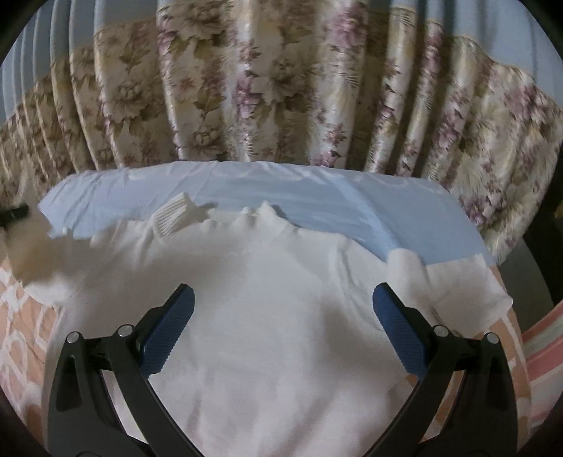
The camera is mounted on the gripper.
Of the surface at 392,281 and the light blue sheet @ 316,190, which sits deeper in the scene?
light blue sheet @ 316,190
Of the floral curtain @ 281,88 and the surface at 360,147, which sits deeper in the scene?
surface at 360,147
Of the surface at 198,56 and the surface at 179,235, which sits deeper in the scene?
surface at 198,56
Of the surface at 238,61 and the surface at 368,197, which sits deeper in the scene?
surface at 238,61
